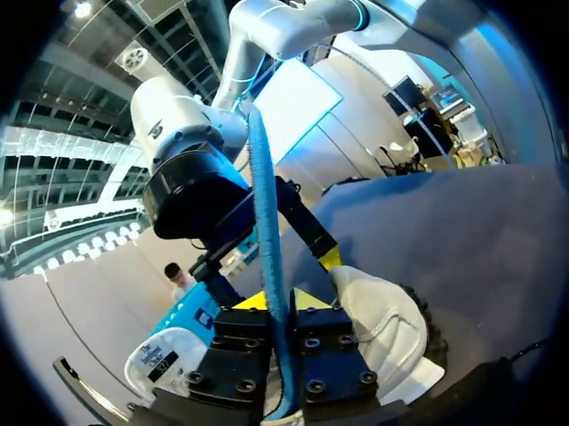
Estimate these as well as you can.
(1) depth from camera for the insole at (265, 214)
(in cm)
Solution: 8.1 cm
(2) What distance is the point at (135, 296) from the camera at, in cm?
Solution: 145.8 cm
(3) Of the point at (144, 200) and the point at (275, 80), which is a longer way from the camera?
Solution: The point at (275, 80)
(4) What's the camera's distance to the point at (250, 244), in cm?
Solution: 195.2 cm
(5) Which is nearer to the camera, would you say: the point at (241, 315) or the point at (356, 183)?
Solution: The point at (241, 315)
